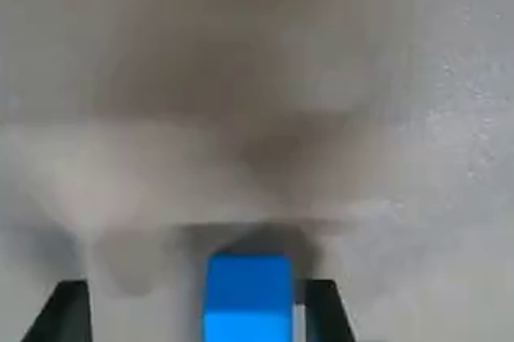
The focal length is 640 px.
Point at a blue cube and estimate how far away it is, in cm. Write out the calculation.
Position in the image: (249, 313)
Opposite edges: (203, 315), (292, 317)
Apparent span = √((292 - 203)² + (317 - 315)²) = 89 px
Actual span ≈ 1.8 cm
Distance from the camera = focal length · actual span / apparent span = 640 · 1.8 / 89 = 12.9 cm
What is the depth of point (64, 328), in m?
0.125
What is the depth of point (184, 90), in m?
0.138
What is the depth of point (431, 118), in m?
0.139
